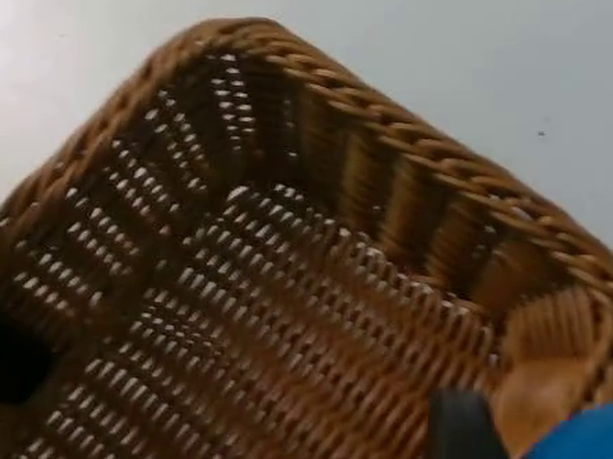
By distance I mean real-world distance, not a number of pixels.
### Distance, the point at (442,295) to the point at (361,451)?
0.081 meters

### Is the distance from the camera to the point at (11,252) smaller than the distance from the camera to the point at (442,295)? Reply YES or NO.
YES

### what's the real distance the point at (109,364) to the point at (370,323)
0.120 meters

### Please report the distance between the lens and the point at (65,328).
0.374 meters

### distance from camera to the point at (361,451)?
0.365 meters

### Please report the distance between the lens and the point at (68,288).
0.365 meters

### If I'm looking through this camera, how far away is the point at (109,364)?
0.385 meters

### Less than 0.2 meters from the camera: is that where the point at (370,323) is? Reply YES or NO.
NO

